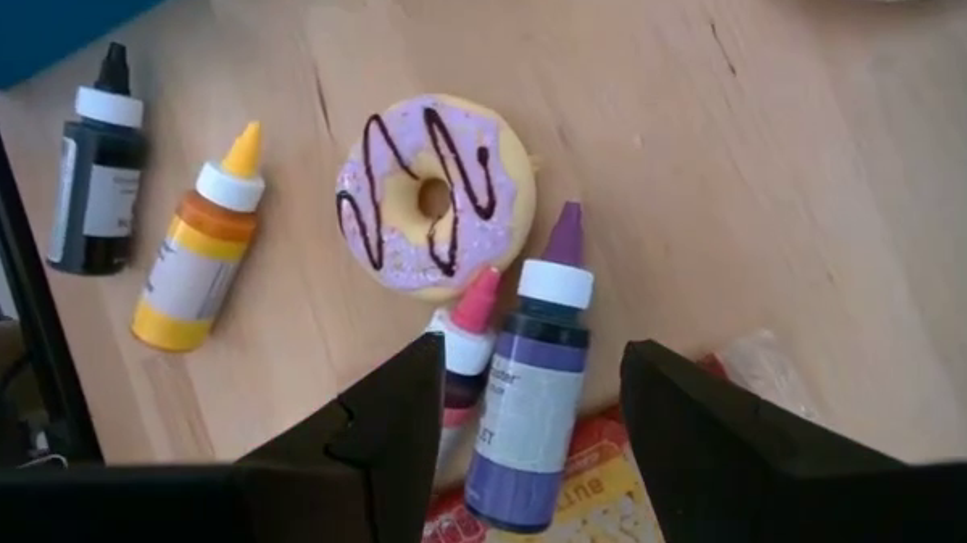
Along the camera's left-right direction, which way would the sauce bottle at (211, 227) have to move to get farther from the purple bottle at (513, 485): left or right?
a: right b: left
b
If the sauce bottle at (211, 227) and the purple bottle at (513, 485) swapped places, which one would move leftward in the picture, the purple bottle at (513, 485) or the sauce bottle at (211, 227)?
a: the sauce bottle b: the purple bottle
b
